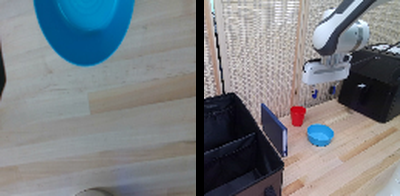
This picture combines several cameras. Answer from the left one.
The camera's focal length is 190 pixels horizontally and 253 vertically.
Does the blue bowl at <84, 26> or point <92, 126> sit farther from the camera? Answer in a sentence.
=> Point <92, 126> is farther.
Which is nearer in depth, point <78, 74> or point <39, 13>? Answer in a sentence.
=> The nearer one is point <39, 13>.
What distance separates point <118, 100> from the camera? In inches, please. Tell me briefly.
=> 12.9 in or so.
how far away is point <91, 92> from the blue bowl at <84, 26>
In inches, please. Answer in a sentence.
=> The distance is about 3.4 in.
If I'm looking through this camera, how far away is point <11, 117>? In inches, please. Tell me briefly.
=> Around 13.6 in.
